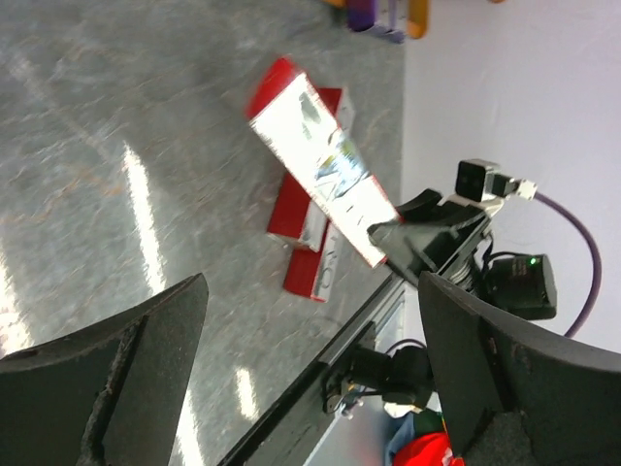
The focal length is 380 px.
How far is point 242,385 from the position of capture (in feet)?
1.332

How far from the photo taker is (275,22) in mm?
375

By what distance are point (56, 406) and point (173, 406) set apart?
5.5 cm

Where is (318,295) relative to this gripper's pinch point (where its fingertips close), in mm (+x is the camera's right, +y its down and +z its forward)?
(5, 52, 292)

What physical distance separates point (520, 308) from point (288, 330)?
268 millimetres

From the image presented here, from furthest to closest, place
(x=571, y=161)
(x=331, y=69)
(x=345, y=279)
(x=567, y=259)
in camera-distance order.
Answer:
(x=567, y=259), (x=571, y=161), (x=345, y=279), (x=331, y=69)

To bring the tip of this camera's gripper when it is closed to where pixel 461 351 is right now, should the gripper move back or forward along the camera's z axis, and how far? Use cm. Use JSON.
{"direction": "back", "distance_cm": 4.6}

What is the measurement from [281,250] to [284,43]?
8.78 inches

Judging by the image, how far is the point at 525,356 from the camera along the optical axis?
0.073m

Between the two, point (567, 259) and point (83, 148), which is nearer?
point (83, 148)

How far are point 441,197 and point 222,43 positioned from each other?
0.272 metres

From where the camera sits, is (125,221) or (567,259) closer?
(125,221)

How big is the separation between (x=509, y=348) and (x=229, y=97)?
0.317 meters

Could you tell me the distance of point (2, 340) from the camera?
20.9cm

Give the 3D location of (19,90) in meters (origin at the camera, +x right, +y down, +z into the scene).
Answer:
(-0.158, -0.077, 0.201)

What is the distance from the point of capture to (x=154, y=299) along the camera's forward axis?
113mm

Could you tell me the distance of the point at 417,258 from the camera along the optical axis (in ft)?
1.212

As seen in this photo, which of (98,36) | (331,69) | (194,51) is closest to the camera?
(98,36)

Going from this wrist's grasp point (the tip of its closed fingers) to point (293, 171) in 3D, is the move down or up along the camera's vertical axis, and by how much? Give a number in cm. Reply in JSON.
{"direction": "up", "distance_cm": 6.5}

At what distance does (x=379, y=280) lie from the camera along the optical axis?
2.483 feet

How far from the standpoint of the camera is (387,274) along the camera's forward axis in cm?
79.7

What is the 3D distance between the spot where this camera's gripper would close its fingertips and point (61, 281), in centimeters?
17.6

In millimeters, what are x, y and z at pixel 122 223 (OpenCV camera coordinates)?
(-134, -7, 263)

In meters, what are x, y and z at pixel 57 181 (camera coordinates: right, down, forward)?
(-0.153, -0.032, 0.223)

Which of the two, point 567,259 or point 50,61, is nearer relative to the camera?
point 50,61

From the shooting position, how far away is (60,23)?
21.4cm

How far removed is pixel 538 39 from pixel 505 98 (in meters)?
0.102
